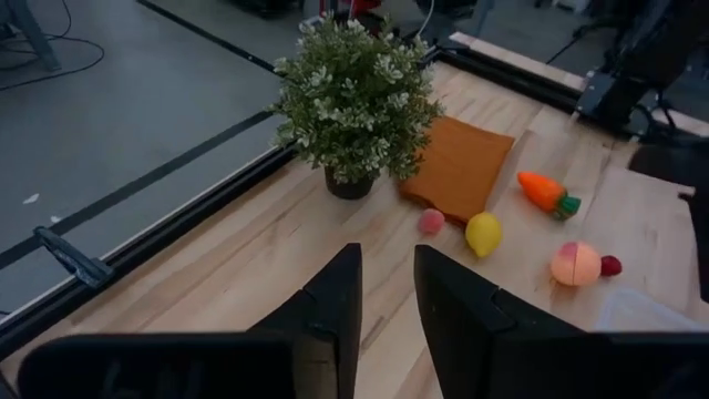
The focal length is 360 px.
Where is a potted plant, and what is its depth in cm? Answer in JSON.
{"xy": [356, 105], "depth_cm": 35.4}
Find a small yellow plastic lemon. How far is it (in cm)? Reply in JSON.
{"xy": [483, 228], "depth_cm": 43.3}
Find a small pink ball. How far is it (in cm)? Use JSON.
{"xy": [432, 221], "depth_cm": 45.8}
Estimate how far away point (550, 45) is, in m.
3.206
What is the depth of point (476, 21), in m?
2.434
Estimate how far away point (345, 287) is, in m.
0.076
